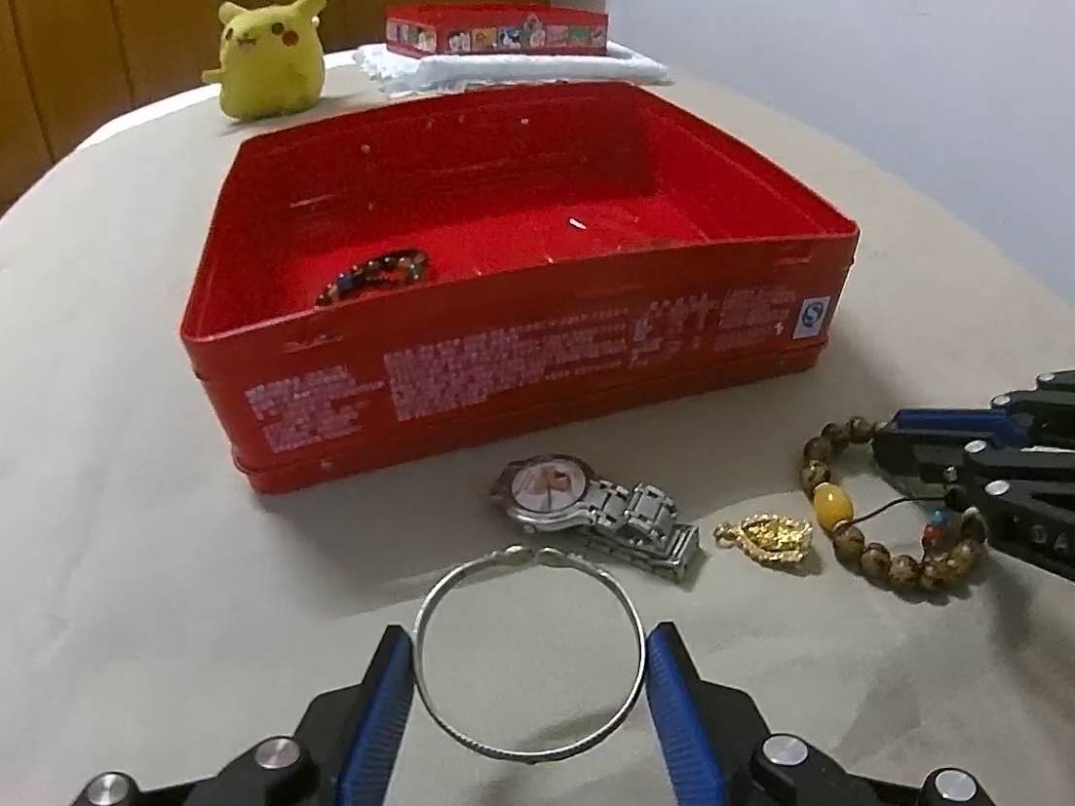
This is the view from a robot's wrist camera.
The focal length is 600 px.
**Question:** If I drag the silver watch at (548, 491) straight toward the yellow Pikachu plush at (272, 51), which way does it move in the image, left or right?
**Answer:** left

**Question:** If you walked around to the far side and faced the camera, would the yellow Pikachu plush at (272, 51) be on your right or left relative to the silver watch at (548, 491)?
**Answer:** right

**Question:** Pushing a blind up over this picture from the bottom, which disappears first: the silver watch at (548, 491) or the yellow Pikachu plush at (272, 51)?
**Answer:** the silver watch

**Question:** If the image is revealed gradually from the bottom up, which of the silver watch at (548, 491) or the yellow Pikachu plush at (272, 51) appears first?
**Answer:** the silver watch

